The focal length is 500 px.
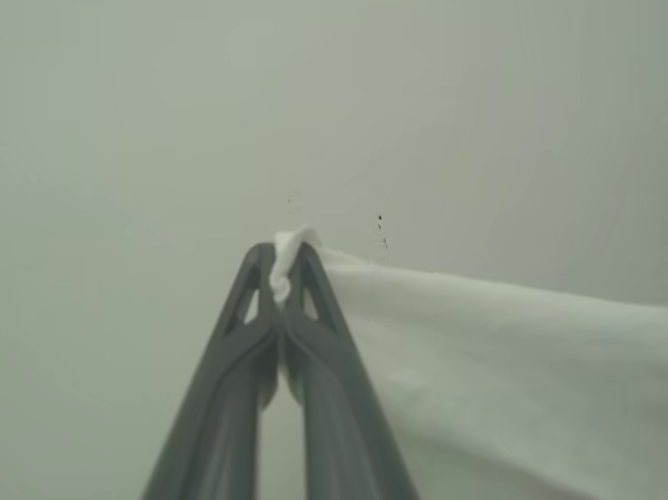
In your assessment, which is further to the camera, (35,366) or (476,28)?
(476,28)

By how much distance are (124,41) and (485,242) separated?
1.460 feet

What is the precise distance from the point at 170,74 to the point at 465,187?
1.124ft

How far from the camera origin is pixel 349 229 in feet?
1.74

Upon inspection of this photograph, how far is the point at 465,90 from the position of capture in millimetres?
558

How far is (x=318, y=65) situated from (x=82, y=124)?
258mm

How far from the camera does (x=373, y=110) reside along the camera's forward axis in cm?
54.0

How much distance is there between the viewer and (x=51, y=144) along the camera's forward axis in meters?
0.48

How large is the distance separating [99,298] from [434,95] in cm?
41.9

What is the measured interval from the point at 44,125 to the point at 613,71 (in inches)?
25.40

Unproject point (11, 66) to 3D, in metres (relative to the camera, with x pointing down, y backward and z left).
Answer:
(-0.186, -0.464, 0.327)

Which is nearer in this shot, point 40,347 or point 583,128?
point 40,347

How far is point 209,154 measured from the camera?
1.668 feet

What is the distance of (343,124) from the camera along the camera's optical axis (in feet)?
1.75

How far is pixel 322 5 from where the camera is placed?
53.2 cm

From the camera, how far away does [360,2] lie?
540 mm

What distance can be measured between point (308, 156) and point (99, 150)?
0.22 metres

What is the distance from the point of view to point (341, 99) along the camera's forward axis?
21.02 inches

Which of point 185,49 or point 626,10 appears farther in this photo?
point 626,10

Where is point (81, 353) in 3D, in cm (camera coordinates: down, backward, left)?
(10.3, -47.8, 25.1)

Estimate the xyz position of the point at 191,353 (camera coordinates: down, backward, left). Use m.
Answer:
(0.105, -0.496, 0.144)
